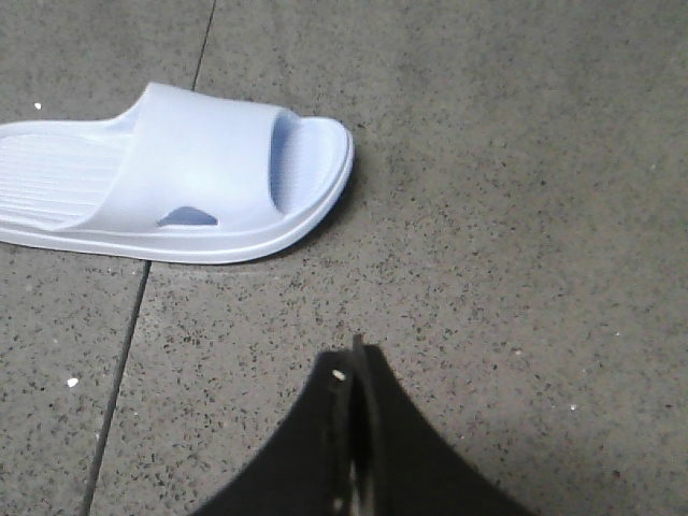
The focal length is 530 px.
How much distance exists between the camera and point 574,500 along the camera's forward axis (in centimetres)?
23.0

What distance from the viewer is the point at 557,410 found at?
25.3 centimetres

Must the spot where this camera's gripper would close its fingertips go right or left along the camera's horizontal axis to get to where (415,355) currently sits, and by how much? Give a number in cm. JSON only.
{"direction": "right", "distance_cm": 3.5}

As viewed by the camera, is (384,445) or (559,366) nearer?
(384,445)

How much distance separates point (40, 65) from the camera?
415 mm

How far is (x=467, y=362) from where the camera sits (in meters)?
0.267

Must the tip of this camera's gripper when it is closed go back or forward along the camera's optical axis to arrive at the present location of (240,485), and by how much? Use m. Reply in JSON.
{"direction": "back", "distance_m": 0.049}

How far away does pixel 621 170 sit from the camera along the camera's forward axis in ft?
1.115

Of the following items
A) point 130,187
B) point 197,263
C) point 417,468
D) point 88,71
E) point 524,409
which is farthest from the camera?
point 88,71

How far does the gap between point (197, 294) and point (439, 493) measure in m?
0.247

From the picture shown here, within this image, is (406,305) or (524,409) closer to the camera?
(524,409)

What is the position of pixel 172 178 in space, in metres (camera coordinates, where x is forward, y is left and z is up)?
(0.281, 0.089, 0.035)

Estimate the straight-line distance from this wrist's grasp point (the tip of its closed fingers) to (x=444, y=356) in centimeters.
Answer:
16.3

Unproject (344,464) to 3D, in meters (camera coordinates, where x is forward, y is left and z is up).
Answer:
(0.086, -0.001, -0.036)

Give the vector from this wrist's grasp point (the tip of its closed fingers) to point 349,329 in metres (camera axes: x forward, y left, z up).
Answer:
(0.163, -0.002, -0.012)

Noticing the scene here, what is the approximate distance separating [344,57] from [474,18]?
0.389 feet

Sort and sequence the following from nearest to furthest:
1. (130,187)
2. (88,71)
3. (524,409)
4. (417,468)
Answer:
(417,468)
(524,409)
(130,187)
(88,71)

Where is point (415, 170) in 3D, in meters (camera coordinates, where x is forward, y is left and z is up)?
(0.344, -0.049, 0.049)

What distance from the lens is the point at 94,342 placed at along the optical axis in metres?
0.278

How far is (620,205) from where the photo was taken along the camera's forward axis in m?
0.324

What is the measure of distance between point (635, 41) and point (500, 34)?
0.341 ft

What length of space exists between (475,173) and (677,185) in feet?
0.404

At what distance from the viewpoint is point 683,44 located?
0.415 meters

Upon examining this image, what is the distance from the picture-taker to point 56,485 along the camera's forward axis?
23.8 cm

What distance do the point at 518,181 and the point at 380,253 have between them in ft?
0.345

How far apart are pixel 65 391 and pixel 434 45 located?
34.9cm

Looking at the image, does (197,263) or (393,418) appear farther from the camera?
(197,263)
